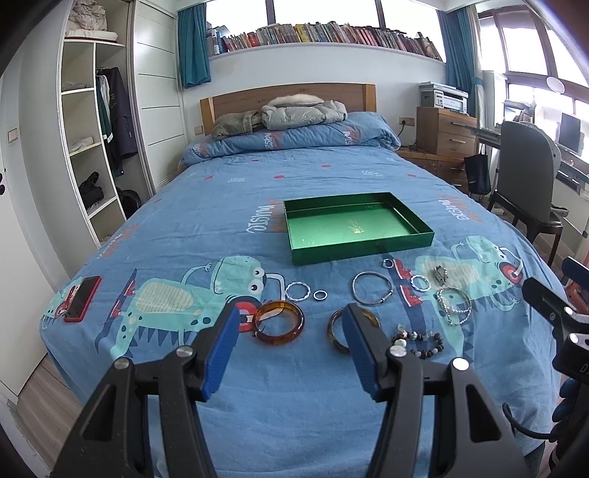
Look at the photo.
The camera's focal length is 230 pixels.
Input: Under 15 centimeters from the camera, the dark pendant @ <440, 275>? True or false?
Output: false
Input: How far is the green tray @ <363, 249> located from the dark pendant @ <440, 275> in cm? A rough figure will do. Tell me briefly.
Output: 16 centimeters or so.
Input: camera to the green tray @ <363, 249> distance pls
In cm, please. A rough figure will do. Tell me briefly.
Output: 41 centimeters, roughly.
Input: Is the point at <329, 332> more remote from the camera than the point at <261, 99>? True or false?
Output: false
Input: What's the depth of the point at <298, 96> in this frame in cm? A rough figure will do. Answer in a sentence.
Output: The depth is 143 centimeters.
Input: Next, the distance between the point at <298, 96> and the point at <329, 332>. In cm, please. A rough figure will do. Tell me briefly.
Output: Straight line: 169 centimeters.
